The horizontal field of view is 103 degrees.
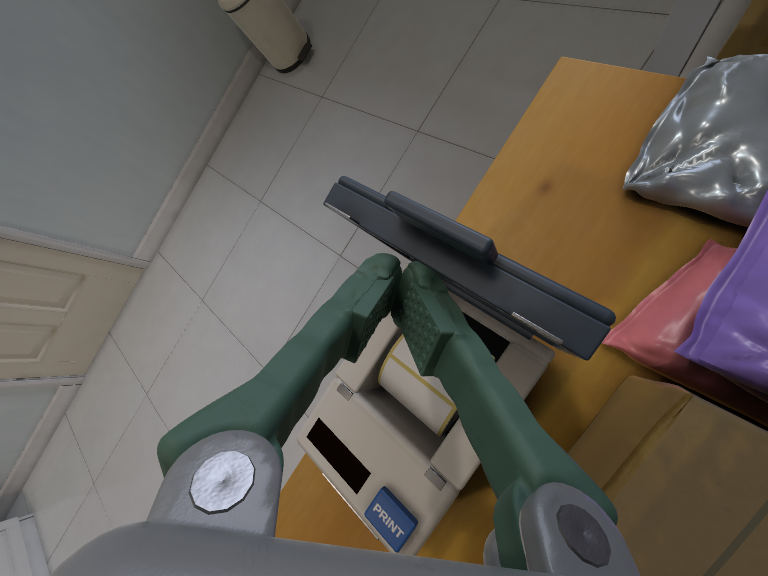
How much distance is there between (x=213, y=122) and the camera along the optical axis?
172.5cm

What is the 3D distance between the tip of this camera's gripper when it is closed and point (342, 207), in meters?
0.044

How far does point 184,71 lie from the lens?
1528mm

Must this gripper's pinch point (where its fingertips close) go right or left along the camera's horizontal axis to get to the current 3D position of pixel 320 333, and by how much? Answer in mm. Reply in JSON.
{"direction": "left", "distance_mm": 23}

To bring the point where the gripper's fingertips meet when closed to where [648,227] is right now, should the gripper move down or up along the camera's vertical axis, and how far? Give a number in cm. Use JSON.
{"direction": "up", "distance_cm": 4.9}

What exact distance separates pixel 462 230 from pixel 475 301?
12.6 centimetres

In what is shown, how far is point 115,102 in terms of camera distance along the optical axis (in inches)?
55.20

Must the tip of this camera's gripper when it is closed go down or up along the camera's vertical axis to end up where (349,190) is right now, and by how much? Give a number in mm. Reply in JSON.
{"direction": "up", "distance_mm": 43}

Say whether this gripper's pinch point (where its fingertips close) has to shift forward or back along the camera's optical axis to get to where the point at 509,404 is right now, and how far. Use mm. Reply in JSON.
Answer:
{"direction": "back", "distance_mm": 55}

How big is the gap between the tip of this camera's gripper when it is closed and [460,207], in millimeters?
1065

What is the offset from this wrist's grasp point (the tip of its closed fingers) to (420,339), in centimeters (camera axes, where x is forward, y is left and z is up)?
(-2.5, -0.8, -2.0)

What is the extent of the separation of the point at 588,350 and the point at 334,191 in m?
0.119

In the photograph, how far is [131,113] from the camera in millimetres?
1462

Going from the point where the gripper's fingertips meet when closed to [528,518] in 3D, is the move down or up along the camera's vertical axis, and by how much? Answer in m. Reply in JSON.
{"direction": "down", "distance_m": 0.045}

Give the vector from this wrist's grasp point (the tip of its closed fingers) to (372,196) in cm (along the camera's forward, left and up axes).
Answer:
(0.0, 1.0, 3.9)

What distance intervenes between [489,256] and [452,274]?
0.018 meters

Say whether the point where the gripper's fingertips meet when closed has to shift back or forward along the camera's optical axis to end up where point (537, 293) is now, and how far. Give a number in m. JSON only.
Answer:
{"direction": "back", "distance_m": 0.034}

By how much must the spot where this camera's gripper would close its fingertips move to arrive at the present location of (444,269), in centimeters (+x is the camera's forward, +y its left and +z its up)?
(-1.9, -1.8, 0.5)

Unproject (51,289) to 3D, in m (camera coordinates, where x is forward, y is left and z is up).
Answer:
(1.582, 1.712, -0.008)

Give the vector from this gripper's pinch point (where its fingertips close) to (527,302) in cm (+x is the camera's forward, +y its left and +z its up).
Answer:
(-3.3, -4.3, -0.6)
